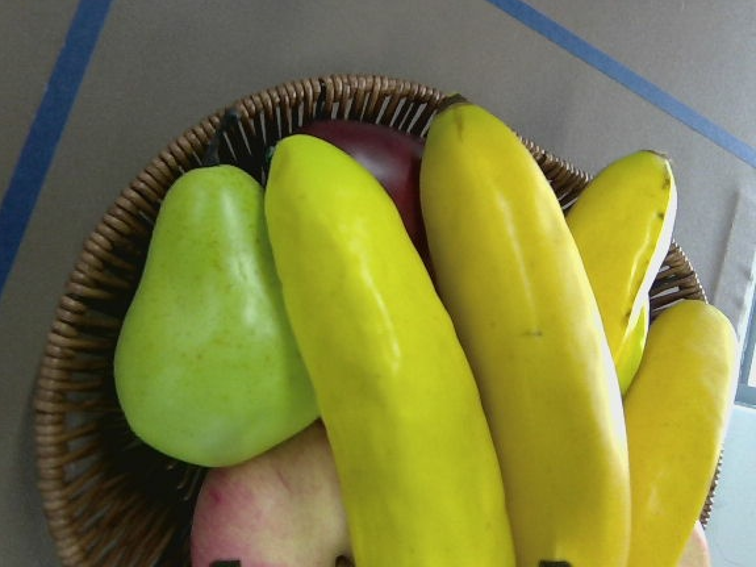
- With a horizontal ruler's zero at the left edge of the photo, which has the smaller reading, the green pear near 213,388 or the ridged yellow-green fruit near 517,297?
- the green pear
- To push the ridged yellow-green fruit near 517,297 away from the apple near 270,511, which side of the ridged yellow-green fruit near 517,297 does my hand go on, right or left, from the camera's view?
- left
- To push the green pear off the farther of the photo's left and right edges, which side of it do I poke, right or left?
- left
